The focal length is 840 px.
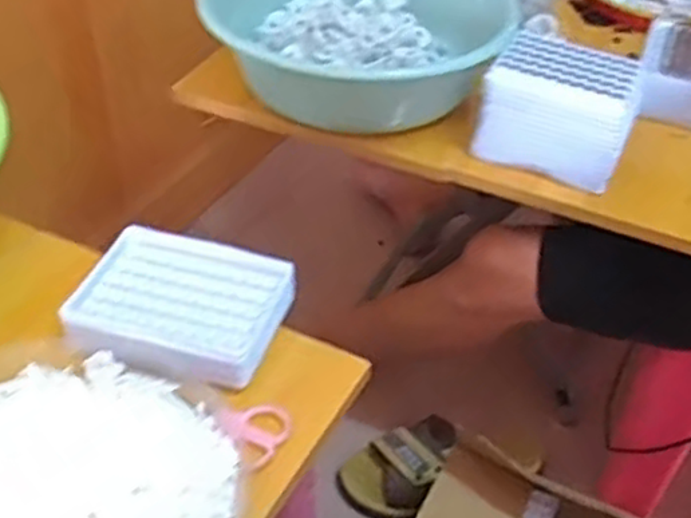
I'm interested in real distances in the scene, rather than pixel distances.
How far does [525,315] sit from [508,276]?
56mm

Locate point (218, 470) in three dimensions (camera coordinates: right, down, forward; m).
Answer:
(-0.072, 0.122, 0.487)

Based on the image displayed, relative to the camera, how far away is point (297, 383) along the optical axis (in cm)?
60.4

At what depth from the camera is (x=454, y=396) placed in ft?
3.891

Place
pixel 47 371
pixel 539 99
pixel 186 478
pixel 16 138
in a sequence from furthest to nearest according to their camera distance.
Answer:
pixel 16 138
pixel 539 99
pixel 47 371
pixel 186 478

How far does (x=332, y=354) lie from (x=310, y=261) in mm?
849

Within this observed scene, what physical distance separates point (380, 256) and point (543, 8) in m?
0.586

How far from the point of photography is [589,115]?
708mm

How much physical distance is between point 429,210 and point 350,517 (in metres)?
0.536

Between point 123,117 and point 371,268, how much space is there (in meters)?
0.473

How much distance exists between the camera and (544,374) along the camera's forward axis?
3.686 ft

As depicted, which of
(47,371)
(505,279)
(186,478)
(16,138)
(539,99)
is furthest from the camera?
(16,138)

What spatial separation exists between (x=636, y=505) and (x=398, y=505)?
1.001ft

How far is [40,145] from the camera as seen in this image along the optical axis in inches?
44.21

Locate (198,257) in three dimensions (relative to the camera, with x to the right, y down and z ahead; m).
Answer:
(-0.105, 0.000, 0.620)

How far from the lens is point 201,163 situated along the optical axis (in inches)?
51.96

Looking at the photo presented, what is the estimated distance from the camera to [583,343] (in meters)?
1.082

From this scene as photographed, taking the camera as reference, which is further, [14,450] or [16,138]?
[16,138]

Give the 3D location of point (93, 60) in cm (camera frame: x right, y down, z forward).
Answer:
(-32.7, -25.8, 113.9)

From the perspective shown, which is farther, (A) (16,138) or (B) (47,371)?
(A) (16,138)

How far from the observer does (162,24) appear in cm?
118.8

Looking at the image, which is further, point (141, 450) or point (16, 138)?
point (16, 138)

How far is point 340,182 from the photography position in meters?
1.381
